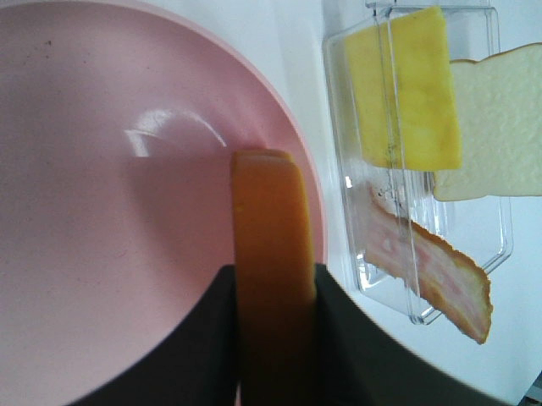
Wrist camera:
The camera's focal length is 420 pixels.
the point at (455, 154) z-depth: 21 centimeters
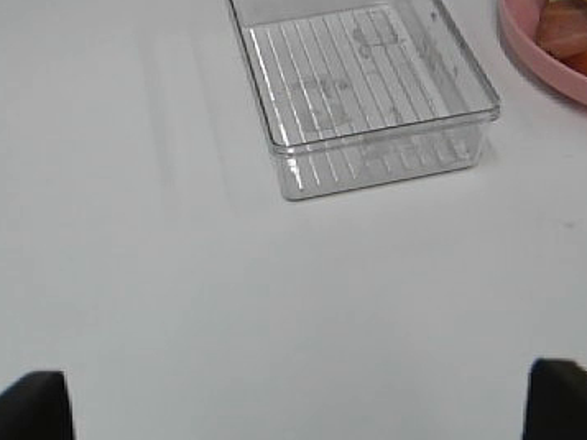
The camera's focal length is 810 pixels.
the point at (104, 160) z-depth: 51 centimeters
